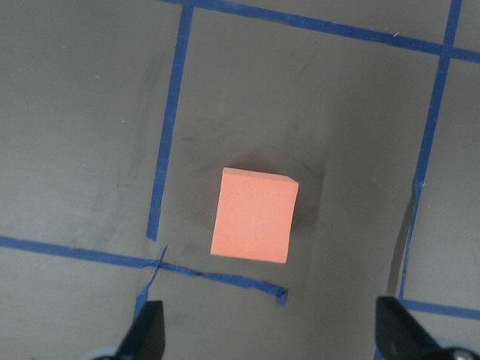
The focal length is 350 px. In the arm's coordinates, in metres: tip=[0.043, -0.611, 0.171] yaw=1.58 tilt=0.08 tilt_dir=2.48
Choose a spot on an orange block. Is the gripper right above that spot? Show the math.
Orange block: at (257, 200)
Going straight down, the gripper lands at: (251, 249)
Error right in the image ≈ 0.005 m
Error up in the image ≈ 0.038 m
Image right, in the arm's axes = (cos(yaw), sin(yaw)) = (cos(1.58), sin(1.58)) = (-0.009, 1.000)
Image up, in the arm's axes = (-sin(yaw), cos(yaw)) = (-1.000, -0.009)
Move = error right * image right + error up * image up = 0.005 * (-0.009, 1.000) + 0.038 * (-1.000, -0.009) = (-0.038, 0.005) m
Goal = tip + move = (0.043, -0.611) + (-0.038, 0.005) = (0.005, -0.606) m
Length of the move = sqrt((-0.038)^2 + 0.005^2) = 0.038 m
Lined up (within 0.02 m)? 0.038 >= 0.02, so no
